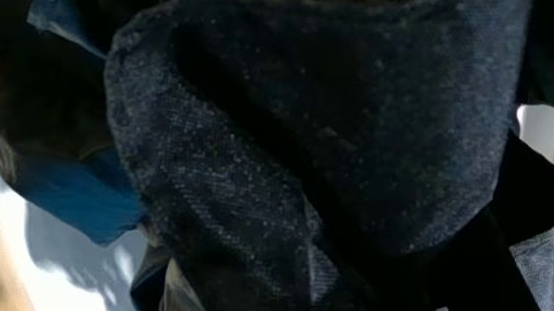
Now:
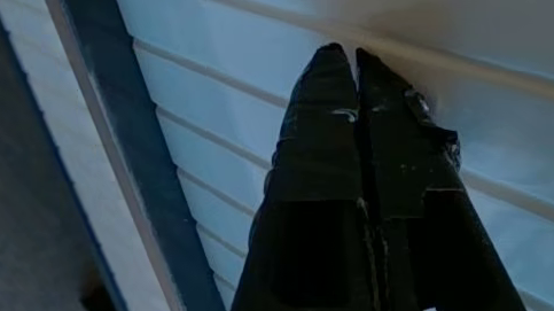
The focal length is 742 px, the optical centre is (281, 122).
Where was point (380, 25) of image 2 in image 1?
out of view
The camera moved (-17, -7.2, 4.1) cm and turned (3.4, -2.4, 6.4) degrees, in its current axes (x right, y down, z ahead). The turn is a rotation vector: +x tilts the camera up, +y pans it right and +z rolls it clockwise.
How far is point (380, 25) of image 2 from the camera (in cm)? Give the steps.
Match in image 1: out of view, so can't triangulate
Depth: about 13.3 cm
